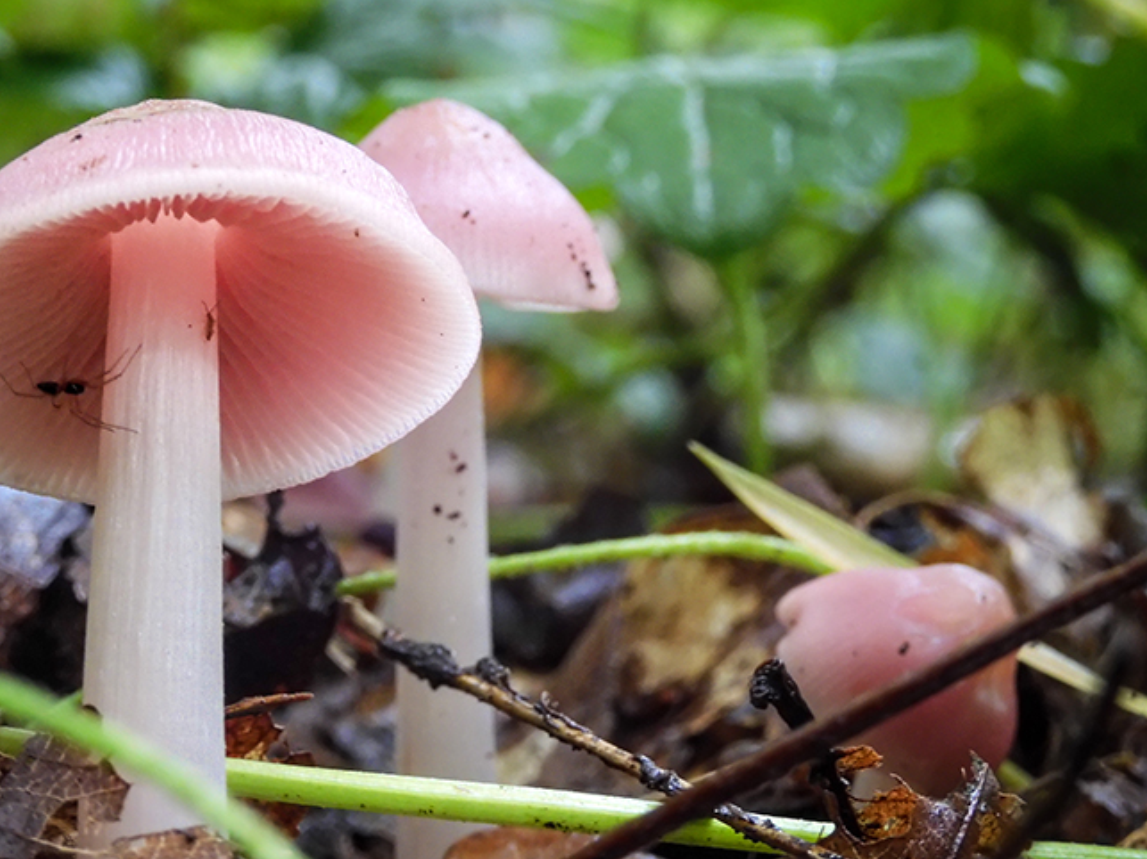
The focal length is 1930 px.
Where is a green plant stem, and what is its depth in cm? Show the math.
Location: (621, 553)
Edges: (336, 589), (821, 560)
Apparent size = sqrt((821 - 336)**2 + (589 - 560)**2) = 486 px
Physical size ~ 4.6 cm
Depth = focal length * physical size / apparent size = 1930 * 4.6 / 486 = 18.3 cm
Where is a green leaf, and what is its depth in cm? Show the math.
Location: (721, 127)
Edges: (395, 100), (973, 73)
Apparent size = sqrt((973 - 395)**2 + (100 - 73)**2) = 579 px
Physical size ~ 7.0 cm
Depth = focal length * physical size / apparent size = 1930 * 7.0 / 579 = 23.3 cm
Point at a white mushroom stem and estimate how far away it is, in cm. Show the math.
Location: (157, 515)
Edges: (152, 831), (163, 216)
Apparent size = sqrt((163 - 152)**2 + (831 - 216)**2) = 615 px
Physical size ~ 4.5 cm
Depth = focal length * physical size / apparent size = 1930 * 4.5 / 615 = 14.1 cm
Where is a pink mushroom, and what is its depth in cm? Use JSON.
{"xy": [448, 449], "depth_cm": 17.2}
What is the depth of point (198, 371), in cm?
14.7
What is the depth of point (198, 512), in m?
0.143
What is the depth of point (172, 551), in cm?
14.2
